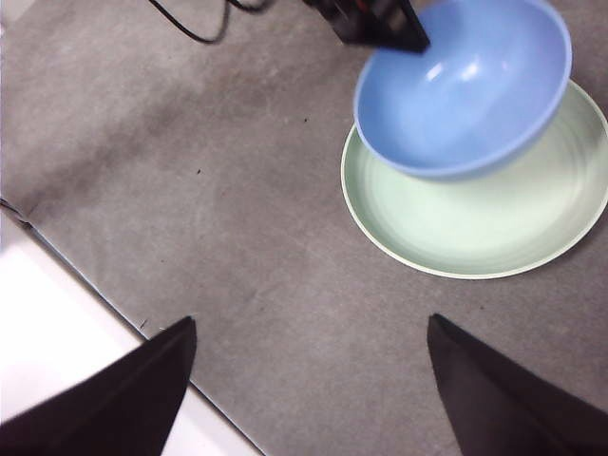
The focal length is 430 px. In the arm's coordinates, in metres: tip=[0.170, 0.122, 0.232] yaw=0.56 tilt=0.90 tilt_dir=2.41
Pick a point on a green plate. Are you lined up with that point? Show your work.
Green plate: pixel (499, 223)
Spot straight below the gripper: (408, 403)
Offset right in the image ≈ 0.082 m
Offset up in the image ≈ 0.125 m
Image right, in the arm's axes = (cos(yaw), sin(yaw)) = (cos(0.56), sin(0.56)) = (0.847, 0.531)
Image up, in the arm's axes = (-sin(yaw), cos(yaw)) = (-0.531, 0.847)
Move = offset right * image right + offset up * image up = 0.082 * (0.847, 0.531) + 0.125 * (-0.531, 0.847) = (0.003, 0.149) m
New position = tip + move = (0.170, 0.122) + (0.003, 0.149) = (0.173, 0.271) m
Distance to move = sqrt(0.003^2 + 0.149^2) = 0.149 m
Lined up (within 0.02 m)? 0.149 >= 0.02, so no
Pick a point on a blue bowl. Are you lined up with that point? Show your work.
Blue bowl: pixel (450, 111)
Spot straight below the gripper: (408, 403)
Offset right in the image ≈ 0.058 m
Offset up in the image ≈ 0.198 m
Image right, in the arm's axes = (cos(yaw), sin(yaw)) = (cos(0.56), sin(0.56)) = (0.847, 0.531)
Image up, in the arm's axes = (-sin(yaw), cos(yaw)) = (-0.531, 0.847)
Move = offset right * image right + offset up * image up = 0.058 * (0.847, 0.531) + 0.198 * (-0.531, 0.847) = (-0.056, 0.199) m
New position = tip + move = (0.170, 0.122) + (-0.056, 0.199) = (0.114, 0.321) m
Distance to move = sqrt((-0.056)^2 + 0.199^2) = 0.207 m
Lined up (within 0.02 m)? 0.207 >= 0.02, so no
